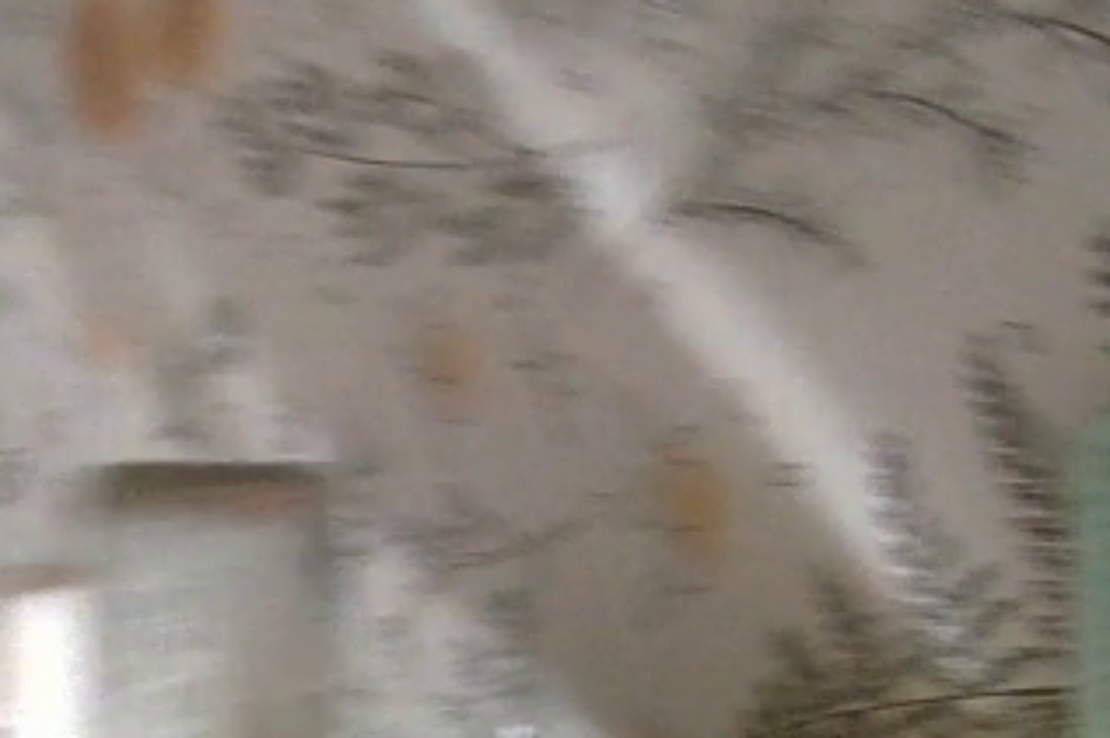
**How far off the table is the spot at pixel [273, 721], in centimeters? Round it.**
around 8 centimetres

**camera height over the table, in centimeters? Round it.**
around 15 centimetres

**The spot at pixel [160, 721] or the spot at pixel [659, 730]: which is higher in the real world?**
the spot at pixel [160, 721]

